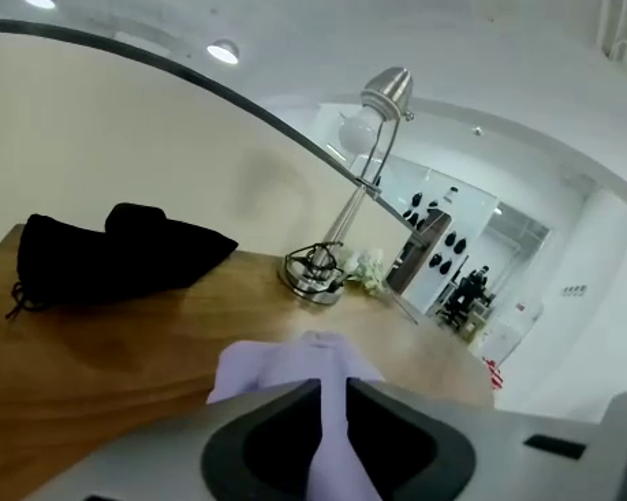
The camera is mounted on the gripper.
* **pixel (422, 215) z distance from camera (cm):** 330.5
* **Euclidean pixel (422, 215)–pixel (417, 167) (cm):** 98.1
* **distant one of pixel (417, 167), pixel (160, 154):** pixel (417, 167)
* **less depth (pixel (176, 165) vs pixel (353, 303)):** pixel (176, 165)
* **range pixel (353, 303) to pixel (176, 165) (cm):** 44.3
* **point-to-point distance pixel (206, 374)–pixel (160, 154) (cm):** 31.2
